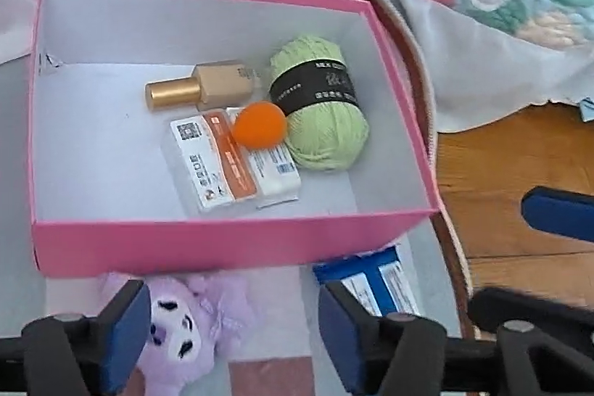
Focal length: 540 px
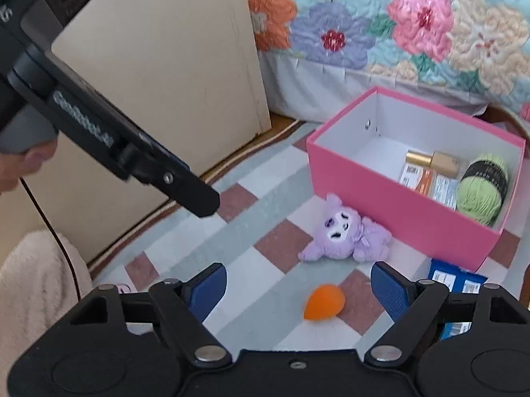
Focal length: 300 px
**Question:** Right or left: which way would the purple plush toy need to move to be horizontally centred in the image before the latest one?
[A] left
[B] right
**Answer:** B

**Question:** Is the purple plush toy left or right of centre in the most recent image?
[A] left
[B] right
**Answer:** B

